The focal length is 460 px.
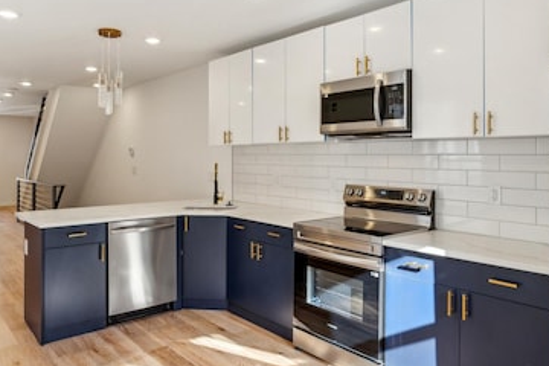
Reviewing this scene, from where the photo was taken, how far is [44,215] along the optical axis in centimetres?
372

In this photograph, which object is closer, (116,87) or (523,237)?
(523,237)

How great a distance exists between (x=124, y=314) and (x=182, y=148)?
7.86 feet

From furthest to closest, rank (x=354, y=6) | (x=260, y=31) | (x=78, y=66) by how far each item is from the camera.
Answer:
(x=78, y=66) > (x=260, y=31) > (x=354, y=6)

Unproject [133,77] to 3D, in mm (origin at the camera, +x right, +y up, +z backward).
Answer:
(-1930, 1457, -6169)

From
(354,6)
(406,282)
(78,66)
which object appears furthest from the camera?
(78,66)

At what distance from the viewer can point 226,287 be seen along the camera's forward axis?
4142 mm

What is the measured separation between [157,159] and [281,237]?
330cm

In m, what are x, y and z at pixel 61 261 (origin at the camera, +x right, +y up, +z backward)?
(-1.60, -0.58, -3.46)

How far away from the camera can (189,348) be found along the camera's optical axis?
338 centimetres

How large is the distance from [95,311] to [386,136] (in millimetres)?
2607

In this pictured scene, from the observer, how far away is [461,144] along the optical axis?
2.96 meters

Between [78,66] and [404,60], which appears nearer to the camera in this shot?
[404,60]

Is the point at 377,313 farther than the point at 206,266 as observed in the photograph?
No

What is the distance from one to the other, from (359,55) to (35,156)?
720 centimetres

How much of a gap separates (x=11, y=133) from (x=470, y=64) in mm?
12240

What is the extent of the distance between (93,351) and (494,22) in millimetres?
3331

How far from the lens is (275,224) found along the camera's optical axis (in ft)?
11.6

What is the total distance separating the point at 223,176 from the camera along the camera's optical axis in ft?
16.6

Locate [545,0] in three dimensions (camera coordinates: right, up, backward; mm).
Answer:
(1328, 898, -2228)

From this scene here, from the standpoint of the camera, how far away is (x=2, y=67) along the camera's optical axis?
5574 millimetres

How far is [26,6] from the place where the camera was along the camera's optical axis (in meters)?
3.24

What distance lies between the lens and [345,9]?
10.9 ft
